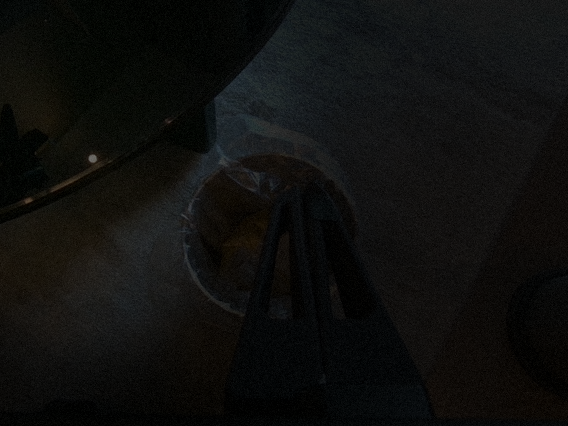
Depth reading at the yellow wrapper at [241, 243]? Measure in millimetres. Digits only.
451
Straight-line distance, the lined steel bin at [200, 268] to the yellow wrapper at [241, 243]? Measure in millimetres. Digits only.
60
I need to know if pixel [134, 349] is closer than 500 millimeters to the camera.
no
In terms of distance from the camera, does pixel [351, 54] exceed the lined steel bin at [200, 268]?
yes
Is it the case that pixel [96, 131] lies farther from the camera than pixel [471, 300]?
no
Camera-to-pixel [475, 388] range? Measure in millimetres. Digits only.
638
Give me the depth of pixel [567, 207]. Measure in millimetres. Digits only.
736
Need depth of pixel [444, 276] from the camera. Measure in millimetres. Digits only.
689
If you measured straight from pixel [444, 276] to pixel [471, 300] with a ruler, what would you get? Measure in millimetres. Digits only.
62
